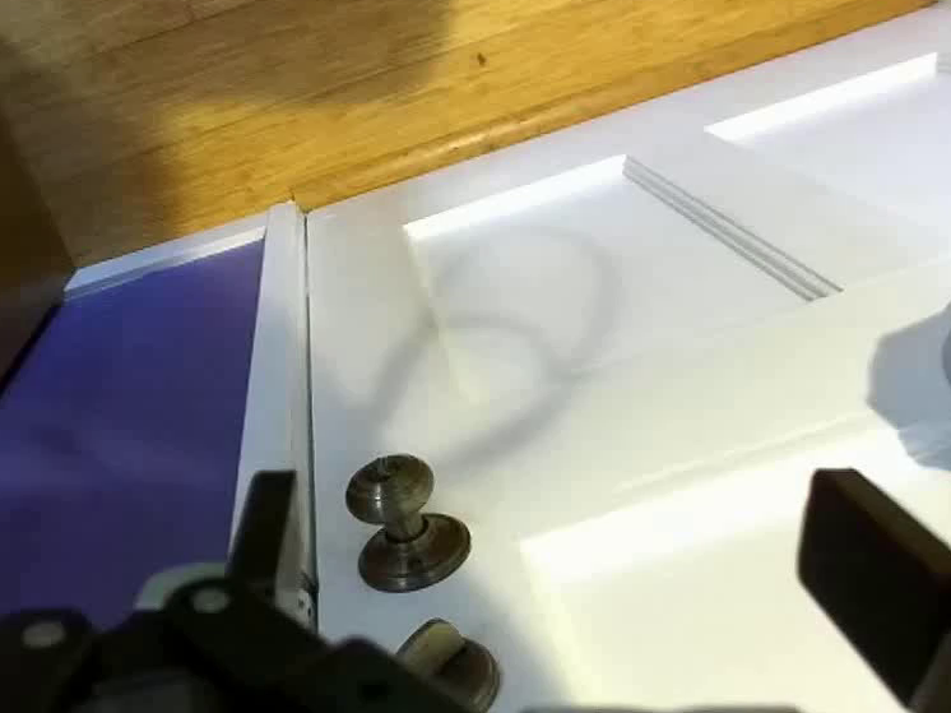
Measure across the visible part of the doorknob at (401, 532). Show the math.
Actual span ≈ 7.8 cm
Edges: (362, 467), (433, 584)
Span in the image = √((433 - 362)² + (584 - 467)²) = 137 px
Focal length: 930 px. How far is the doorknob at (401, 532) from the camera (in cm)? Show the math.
Depth = focal length · actual span / span in the image = 930 · 7.8 / 137 = 52.9 cm
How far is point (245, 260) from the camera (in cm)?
125.1
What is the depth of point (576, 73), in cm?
133.0
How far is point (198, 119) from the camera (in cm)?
131.1
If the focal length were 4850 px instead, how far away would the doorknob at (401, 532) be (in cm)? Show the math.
Depth = focal length · actual span / span in the image = 4850 · 7.8 / 137 = 276.1 cm
